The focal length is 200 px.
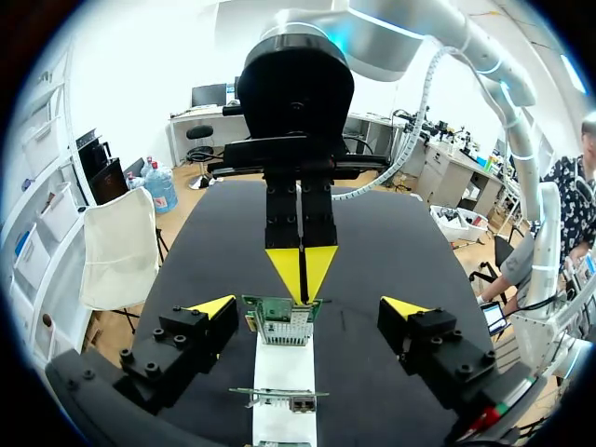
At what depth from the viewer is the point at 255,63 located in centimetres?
7.5

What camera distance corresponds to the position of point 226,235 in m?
0.39

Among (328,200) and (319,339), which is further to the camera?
(319,339)

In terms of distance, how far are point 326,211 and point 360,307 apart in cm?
23.8

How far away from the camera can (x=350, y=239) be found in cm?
42.0

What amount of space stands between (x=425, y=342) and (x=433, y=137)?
2.20m

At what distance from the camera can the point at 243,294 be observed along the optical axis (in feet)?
0.98

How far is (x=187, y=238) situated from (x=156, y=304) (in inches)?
6.49

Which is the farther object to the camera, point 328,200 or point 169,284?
point 169,284

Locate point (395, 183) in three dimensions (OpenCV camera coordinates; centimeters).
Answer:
(116.1, -57.9, 234.8)

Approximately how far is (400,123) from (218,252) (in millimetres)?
2544

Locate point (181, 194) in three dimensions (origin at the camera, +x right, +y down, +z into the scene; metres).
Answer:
(-1.372, -0.369, 1.800)

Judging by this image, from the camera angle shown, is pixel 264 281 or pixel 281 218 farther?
pixel 264 281

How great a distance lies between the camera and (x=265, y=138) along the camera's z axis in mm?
126

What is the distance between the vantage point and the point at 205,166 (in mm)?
2330

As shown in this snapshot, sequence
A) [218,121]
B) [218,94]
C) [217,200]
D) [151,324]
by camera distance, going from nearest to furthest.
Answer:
[151,324] < [217,200] < [218,94] < [218,121]

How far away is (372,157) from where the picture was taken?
0.14m

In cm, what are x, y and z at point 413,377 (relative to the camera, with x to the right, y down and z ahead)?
(16.5, 23.1, 20.2)

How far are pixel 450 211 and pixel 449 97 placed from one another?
6.529 ft

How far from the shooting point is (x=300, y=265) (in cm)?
12.5

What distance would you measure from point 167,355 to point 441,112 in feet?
11.35

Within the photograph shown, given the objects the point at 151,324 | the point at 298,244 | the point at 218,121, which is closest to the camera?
the point at 298,244

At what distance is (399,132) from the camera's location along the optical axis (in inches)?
83.91
